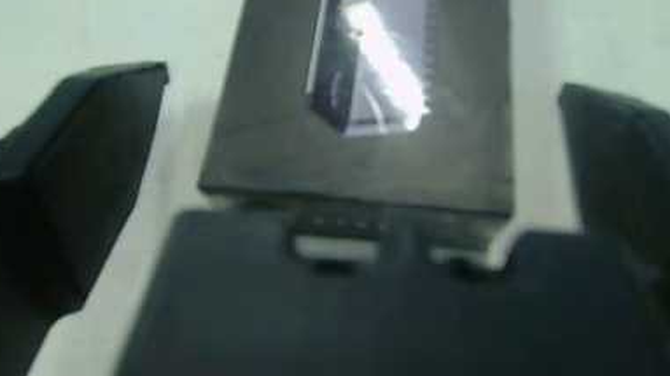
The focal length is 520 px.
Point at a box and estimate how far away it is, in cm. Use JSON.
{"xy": [364, 111], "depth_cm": 9.4}
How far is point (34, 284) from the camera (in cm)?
7.3
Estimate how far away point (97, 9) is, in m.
0.136
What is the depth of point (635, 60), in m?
0.123
